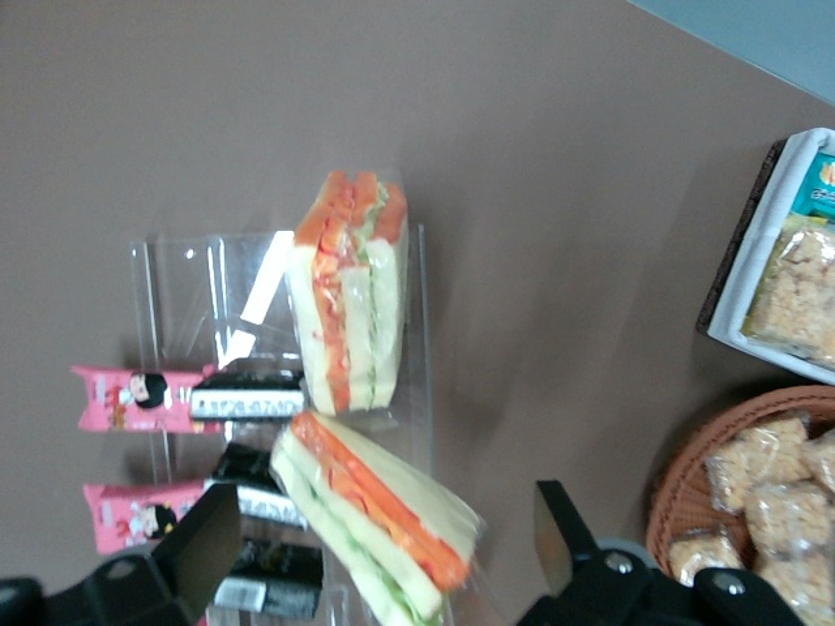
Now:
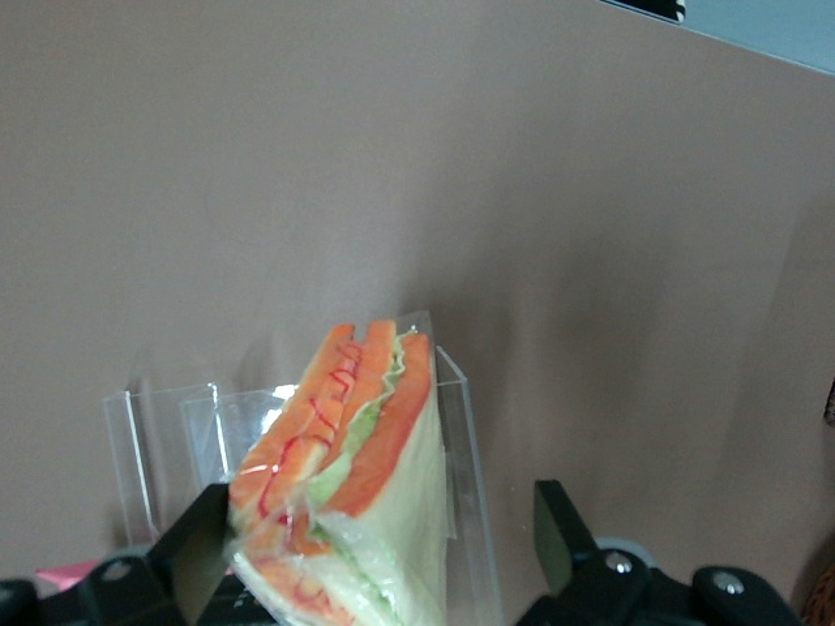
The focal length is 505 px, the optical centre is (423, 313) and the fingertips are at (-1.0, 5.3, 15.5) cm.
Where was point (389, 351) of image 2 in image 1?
[375, 188]
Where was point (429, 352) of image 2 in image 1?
[403, 195]
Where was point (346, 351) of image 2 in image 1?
[345, 185]
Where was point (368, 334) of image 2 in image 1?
[357, 179]
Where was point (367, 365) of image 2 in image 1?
[361, 193]
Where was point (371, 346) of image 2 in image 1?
[361, 184]
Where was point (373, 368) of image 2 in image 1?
[367, 194]
